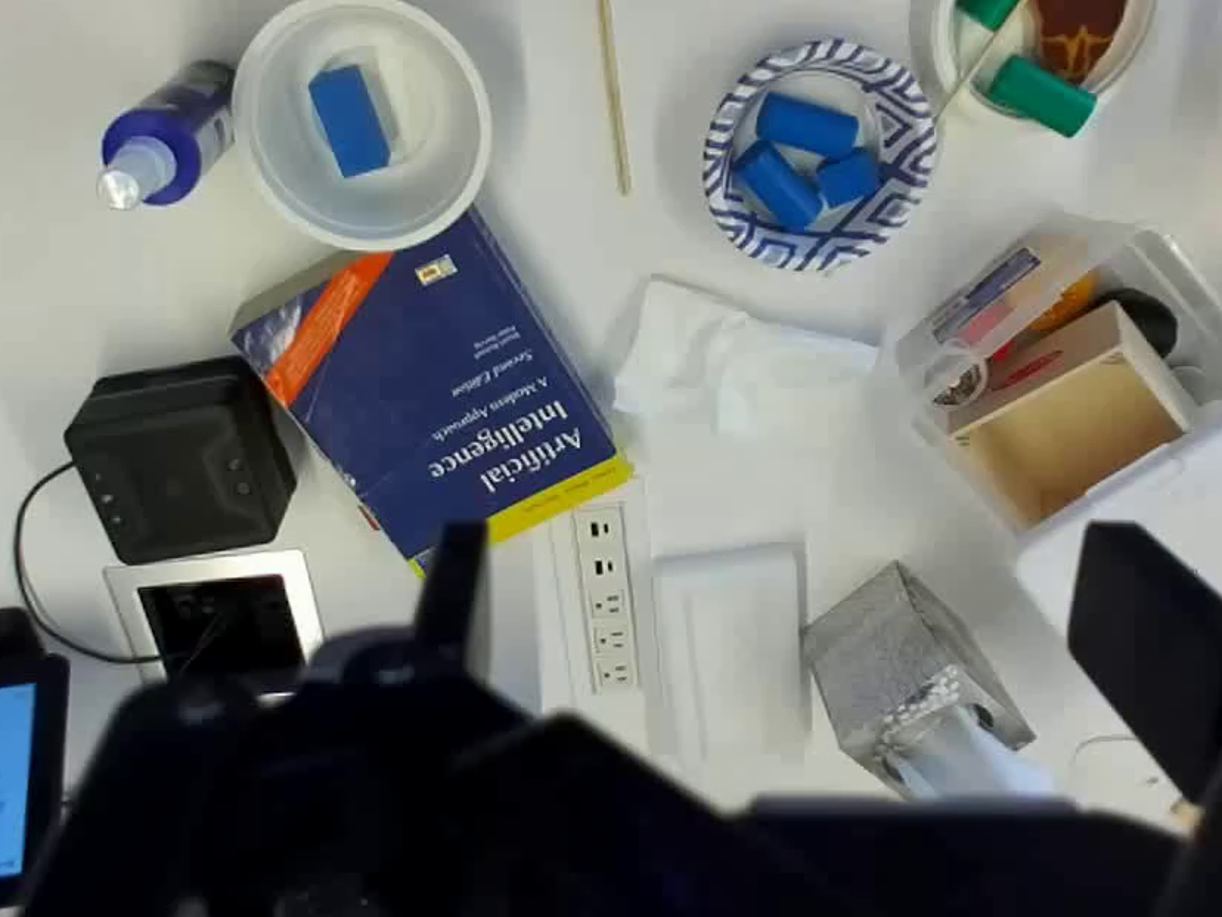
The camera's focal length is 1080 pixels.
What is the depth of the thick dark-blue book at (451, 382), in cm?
80.0
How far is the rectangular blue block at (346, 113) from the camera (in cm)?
65.6
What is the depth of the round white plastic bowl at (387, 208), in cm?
66.3
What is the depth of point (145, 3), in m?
0.672
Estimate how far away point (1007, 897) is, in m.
0.086
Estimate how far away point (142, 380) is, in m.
0.782
